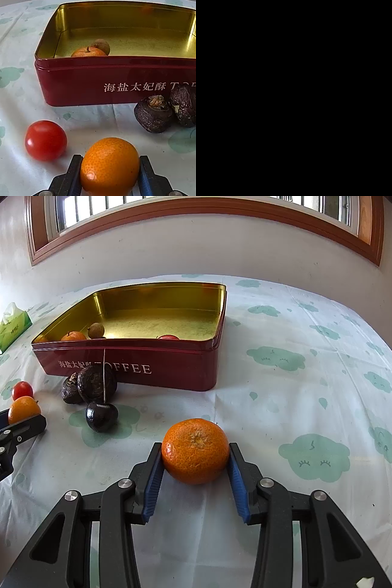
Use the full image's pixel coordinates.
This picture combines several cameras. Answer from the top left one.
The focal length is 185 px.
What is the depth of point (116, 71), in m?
0.147
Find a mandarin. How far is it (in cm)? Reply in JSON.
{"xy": [110, 169], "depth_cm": 9.6}
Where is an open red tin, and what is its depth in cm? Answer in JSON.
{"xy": [139, 59], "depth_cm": 14.0}
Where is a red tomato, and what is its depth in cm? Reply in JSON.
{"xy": [45, 140], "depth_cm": 12.0}
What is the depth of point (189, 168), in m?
0.131
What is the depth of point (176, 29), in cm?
29.5
